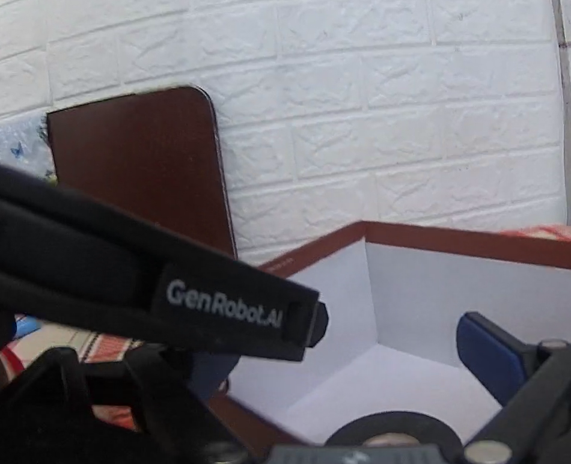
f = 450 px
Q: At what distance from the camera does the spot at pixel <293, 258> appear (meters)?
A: Approximately 0.272 meters.
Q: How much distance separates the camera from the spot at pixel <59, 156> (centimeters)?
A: Approximately 47.6 centimeters.
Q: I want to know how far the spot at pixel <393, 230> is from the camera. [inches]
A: Approximately 11.5 inches.
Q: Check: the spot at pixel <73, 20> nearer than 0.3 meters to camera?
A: No.
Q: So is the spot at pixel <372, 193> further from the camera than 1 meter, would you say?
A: No.
